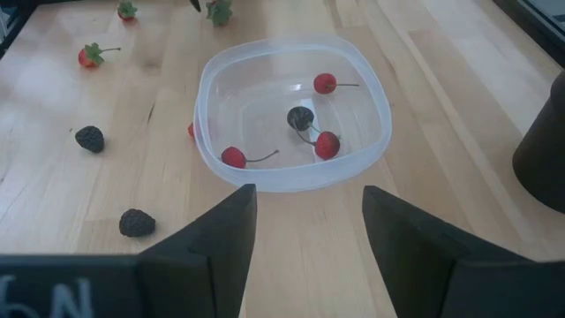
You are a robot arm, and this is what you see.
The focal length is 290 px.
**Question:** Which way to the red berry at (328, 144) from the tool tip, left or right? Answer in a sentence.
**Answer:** The red berry at (328, 144) is positioned to the gripper's right.

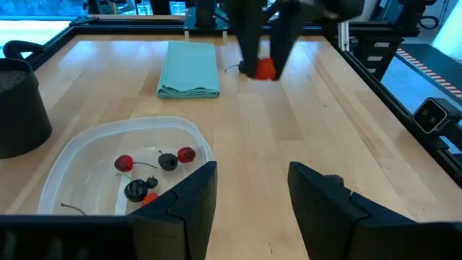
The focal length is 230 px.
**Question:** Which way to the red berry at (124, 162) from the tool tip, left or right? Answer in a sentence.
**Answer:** The red berry at (124, 162) is positioned to the gripper's left.

